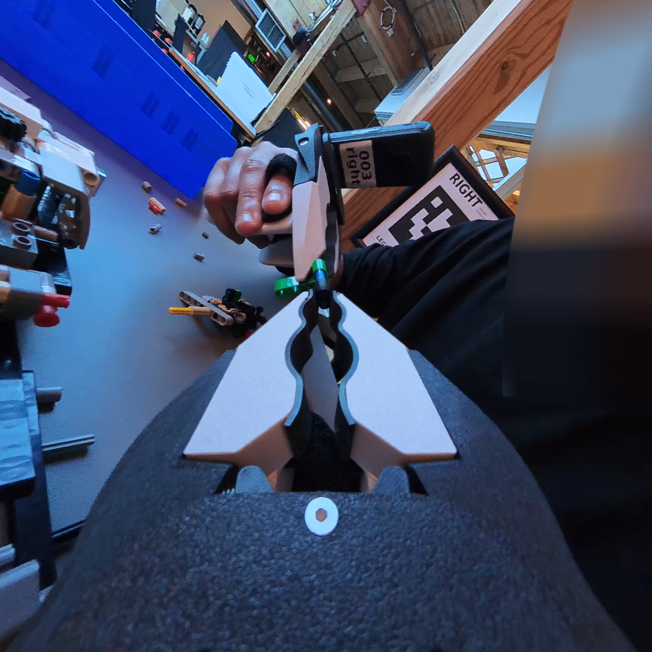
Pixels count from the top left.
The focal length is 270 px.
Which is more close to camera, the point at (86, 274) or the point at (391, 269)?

The point at (86, 274)

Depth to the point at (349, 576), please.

4.3cm

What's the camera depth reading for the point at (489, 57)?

67.8cm

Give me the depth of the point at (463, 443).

6.6cm

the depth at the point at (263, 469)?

6.8cm

